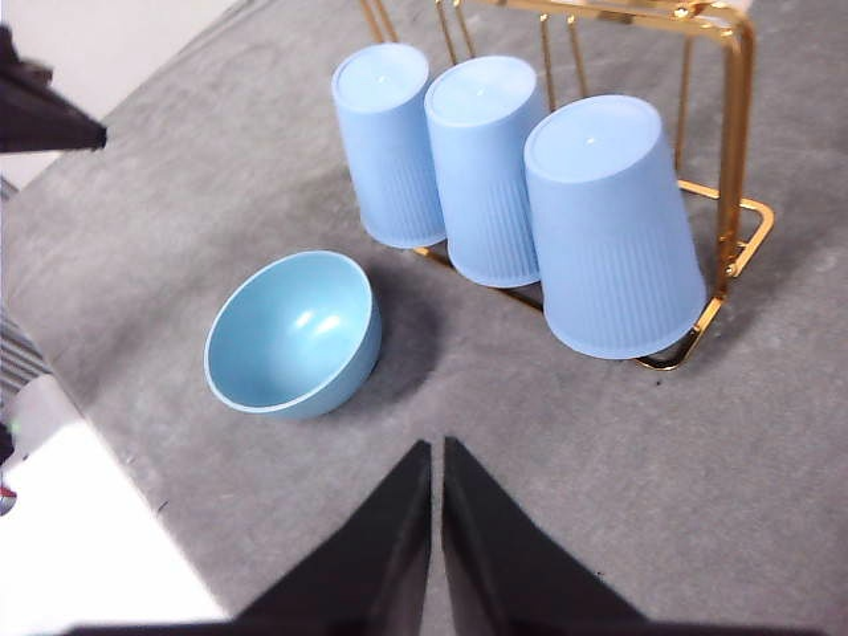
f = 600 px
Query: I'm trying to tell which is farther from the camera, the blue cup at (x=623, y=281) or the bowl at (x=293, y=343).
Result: The bowl, I'd say.
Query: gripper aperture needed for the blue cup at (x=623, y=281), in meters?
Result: It's about 0.066 m across.
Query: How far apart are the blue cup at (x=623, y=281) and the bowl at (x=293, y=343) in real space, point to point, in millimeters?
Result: It comes to 248 mm.
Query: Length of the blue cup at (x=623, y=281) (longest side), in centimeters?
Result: Looks like 12.5 cm.
